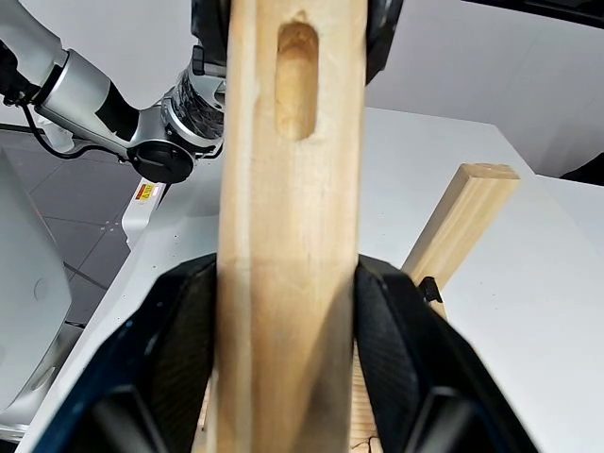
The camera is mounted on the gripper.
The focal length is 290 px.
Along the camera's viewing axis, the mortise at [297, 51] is 0.085 metres out.
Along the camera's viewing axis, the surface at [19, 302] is 0.241 metres out.
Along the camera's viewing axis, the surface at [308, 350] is 0.078 metres out.
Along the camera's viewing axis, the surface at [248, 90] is 0.081 metres out.
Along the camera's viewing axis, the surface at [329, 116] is 0.082 metres out.
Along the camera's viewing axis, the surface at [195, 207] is 0.479 metres out.
